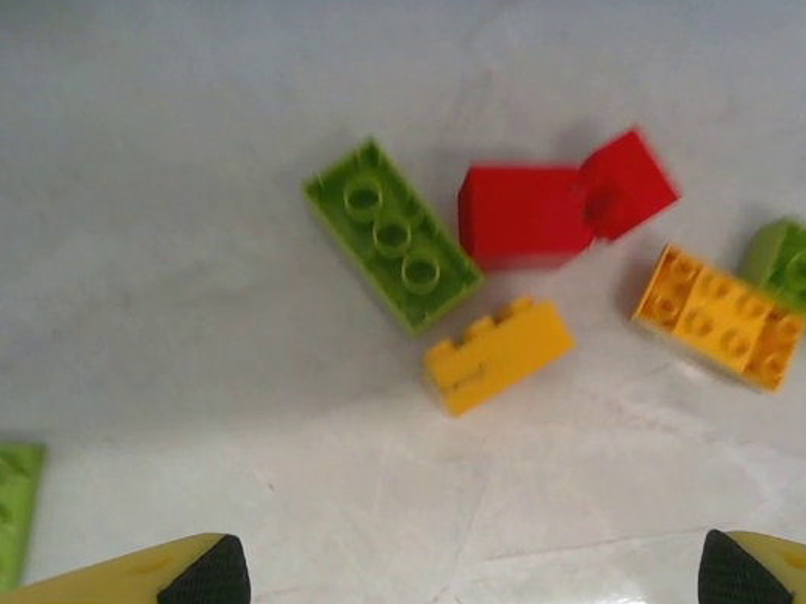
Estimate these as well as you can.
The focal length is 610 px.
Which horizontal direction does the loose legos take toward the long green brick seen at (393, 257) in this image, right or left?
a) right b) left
b

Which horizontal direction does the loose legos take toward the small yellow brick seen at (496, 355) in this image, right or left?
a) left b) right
a

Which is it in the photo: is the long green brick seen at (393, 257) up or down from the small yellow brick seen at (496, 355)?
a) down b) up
b

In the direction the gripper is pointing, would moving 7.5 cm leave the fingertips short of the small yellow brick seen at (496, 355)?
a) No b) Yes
b

